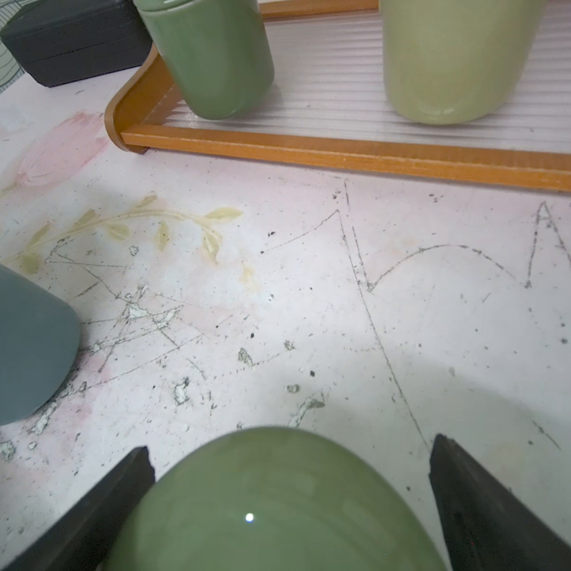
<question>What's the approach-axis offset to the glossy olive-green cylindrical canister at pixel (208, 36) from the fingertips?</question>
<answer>around 0.175 m</answer>
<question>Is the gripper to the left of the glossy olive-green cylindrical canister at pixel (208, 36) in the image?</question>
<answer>nope</answer>
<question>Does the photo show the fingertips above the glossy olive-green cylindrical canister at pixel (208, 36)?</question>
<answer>nope</answer>
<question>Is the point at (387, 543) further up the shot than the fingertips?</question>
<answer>nope</answer>
